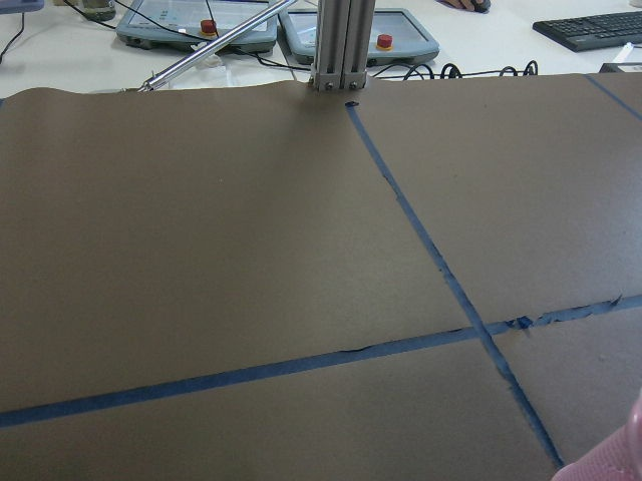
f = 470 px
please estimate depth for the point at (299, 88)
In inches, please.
Looks like 24 inches.
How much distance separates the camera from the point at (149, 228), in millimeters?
Approximately 404 millimeters.
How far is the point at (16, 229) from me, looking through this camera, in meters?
0.39 meters, roughly.
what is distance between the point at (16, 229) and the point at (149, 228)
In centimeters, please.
Approximately 11 centimeters.
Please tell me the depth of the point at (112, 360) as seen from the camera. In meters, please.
0.31 meters from the camera.
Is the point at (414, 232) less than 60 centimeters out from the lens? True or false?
true
